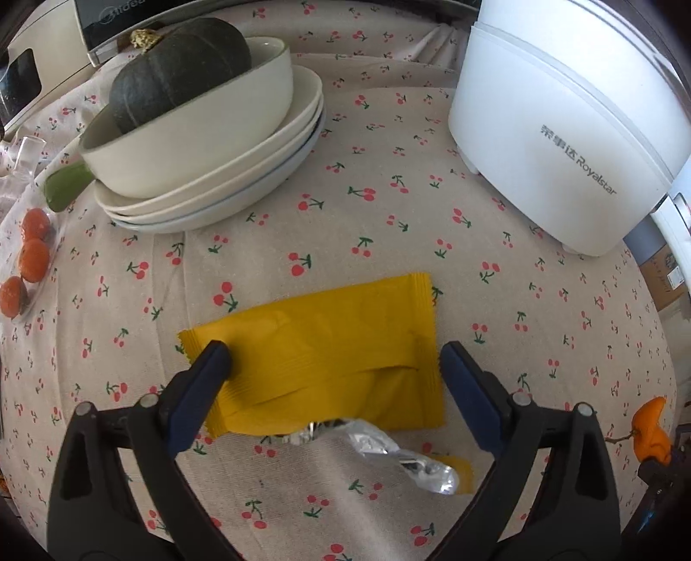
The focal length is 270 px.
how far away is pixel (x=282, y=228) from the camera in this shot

Maybe 14.8 cm.

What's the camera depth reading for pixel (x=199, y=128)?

It's about 9.6 cm away.

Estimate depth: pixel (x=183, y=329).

12.1 cm, roughly.

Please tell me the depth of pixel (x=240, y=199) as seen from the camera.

13.2 cm.

